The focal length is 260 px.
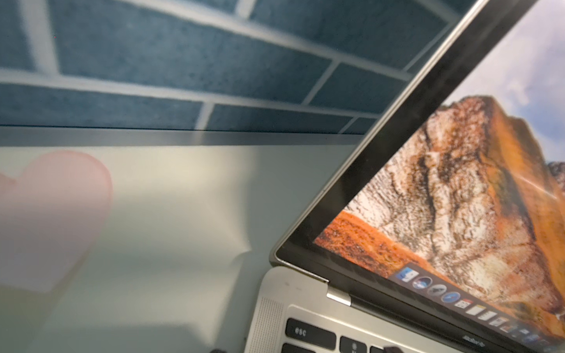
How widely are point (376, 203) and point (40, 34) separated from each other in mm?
131

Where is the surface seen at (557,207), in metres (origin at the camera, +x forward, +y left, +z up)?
(0.093, -0.108, -0.011)

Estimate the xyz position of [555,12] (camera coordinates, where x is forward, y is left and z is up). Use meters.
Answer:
(0.065, -0.069, 0.039)

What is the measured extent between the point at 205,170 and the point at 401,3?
13.4 centimetres

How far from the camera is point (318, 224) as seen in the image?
10.8cm

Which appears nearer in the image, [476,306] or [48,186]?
[48,186]

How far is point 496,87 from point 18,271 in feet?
0.510

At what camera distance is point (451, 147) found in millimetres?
85

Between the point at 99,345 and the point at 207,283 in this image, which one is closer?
the point at 99,345

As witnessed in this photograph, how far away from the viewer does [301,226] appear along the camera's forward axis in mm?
110

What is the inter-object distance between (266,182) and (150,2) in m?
0.089

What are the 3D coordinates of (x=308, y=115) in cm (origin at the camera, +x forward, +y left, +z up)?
(19.6, -1.9, 4.1)

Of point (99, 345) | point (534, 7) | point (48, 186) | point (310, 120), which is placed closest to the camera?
point (534, 7)

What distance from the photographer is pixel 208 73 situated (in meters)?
0.138

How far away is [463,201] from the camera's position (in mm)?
96

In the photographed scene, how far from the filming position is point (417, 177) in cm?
9.3

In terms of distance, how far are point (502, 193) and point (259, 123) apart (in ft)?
0.454

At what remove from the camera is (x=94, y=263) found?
0.317 feet

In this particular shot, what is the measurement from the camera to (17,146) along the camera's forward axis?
0.111m

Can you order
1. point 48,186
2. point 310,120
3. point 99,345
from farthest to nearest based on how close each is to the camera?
point 310,120 → point 48,186 → point 99,345

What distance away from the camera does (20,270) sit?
87 mm

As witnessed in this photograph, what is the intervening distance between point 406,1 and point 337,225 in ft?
0.401

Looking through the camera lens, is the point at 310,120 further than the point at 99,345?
Yes
